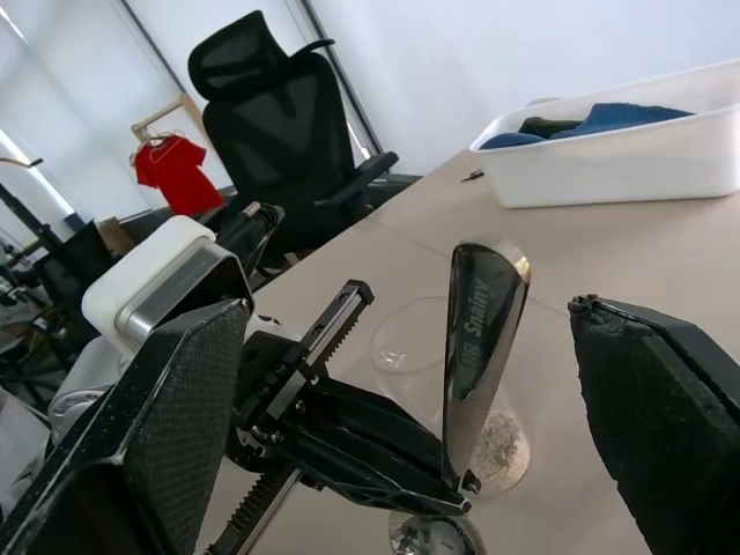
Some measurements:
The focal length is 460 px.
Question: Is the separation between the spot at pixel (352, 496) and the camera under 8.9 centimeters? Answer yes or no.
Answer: No.

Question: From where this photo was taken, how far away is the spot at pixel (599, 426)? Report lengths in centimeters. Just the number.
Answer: 8.5

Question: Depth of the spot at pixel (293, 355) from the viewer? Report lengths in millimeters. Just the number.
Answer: 186

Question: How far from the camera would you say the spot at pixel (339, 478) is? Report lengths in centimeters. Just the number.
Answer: 15.4

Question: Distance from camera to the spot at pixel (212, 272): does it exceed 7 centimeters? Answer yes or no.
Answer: Yes.

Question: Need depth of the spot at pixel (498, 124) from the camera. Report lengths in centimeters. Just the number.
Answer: 58.4

